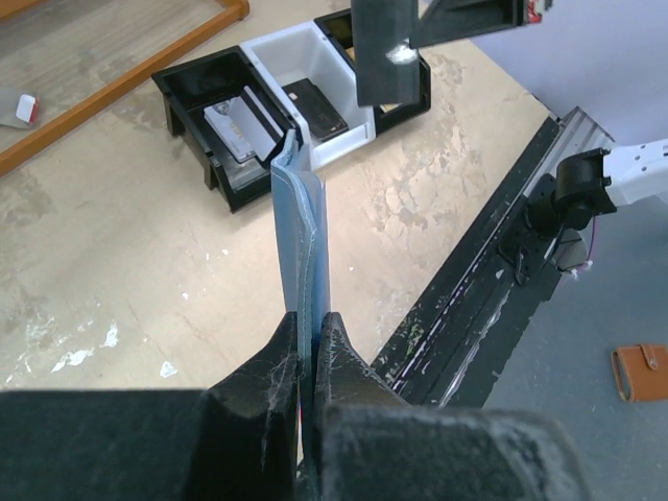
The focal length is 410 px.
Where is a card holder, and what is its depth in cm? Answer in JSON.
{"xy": [641, 364], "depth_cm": 59.8}
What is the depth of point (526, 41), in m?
0.76
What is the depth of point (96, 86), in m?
0.53
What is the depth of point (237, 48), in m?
0.52
